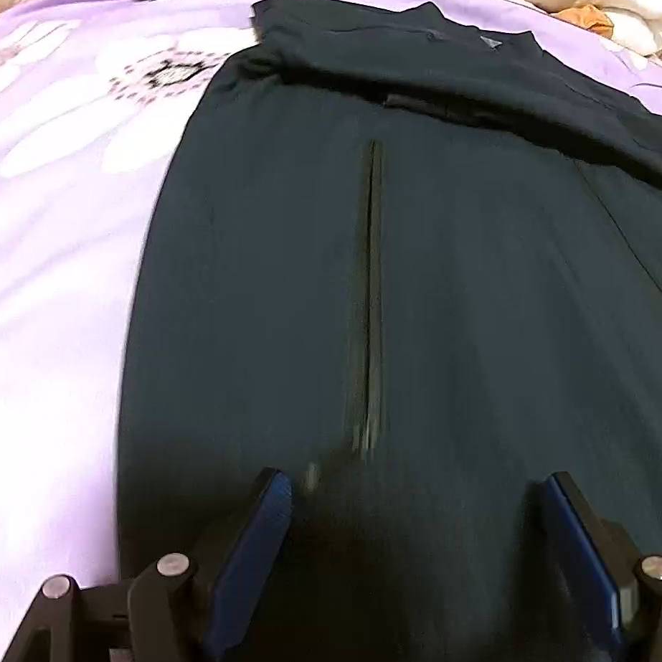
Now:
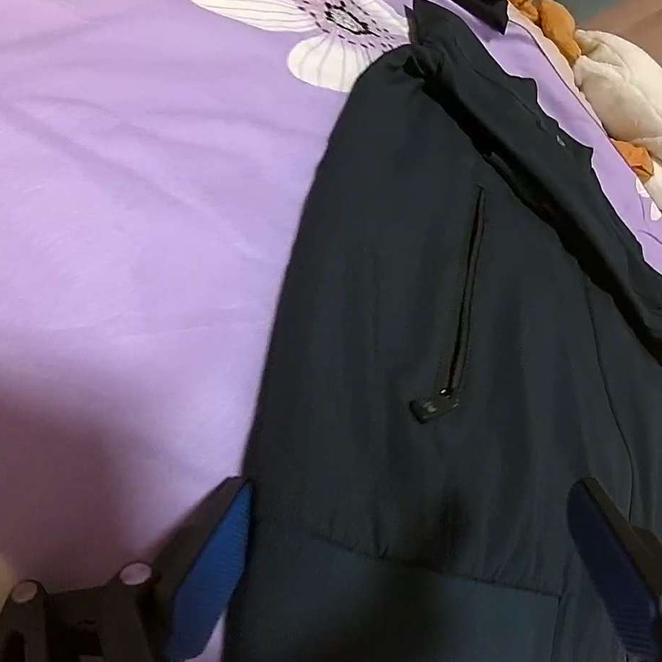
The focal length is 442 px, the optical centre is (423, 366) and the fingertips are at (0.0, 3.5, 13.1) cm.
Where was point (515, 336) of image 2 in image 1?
[458, 289]
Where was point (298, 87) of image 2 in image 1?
[116, 182]
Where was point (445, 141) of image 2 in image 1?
[312, 120]
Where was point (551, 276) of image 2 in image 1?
[518, 187]
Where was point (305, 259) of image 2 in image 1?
[140, 368]
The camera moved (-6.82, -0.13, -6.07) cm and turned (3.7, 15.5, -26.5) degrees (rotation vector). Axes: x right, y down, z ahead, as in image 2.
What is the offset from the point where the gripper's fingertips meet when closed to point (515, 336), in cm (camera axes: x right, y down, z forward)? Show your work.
Match in image 1: (458, 289)
Lens distortion: small
With the camera's turn undone = (458, 289) rotated by (-3.7, -15.5, 26.5) degrees = (366, 313)
Shift in x = 366 - 515 = -149 px
Pixels from centre = 366 - 423 = -57 px
Depth = (focal length * move right - pixels from centre * move ahead) / shift = (442 * (-6.82) - (-57) * (-6.07)) / (-149) = (-3014.44 - 345.99) / (-149) = -3360.43 / (-149) = 22.6 cm
Right of the camera = (x - centre x) * depth / focal length = (515 - 423) * 22.6 / 442 = 4.7 cm
Down from the camera = (y - centre y) * depth / focal length = (336 - 366) * 22.6 / 442 = -1.5 cm
From the fingertips = (right, down, depth) - fingertips = (4.7, -1.5, 22.6) - (0.0, 3.5, 13.1) = (4.7, -5.0, 9.5) cm
If I closed now, would that point be between the fingertips? no
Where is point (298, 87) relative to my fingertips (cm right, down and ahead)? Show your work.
Match in image 1: (116, 182)
Lens distortion: too large to triangulate
Depth by eye ≈ 19.4 cm
Right of the camera ≈ -6.7 cm
Down from the camera ≈ -14.8 cm
From the fingertips = (right, down, depth) - fingertips = (-6.7, -14.8, 19.4) - (0.0, 3.5, 13.1) = (-6.7, -18.3, 6.3) cm
If I closed now, would that point be between the fingertips? no
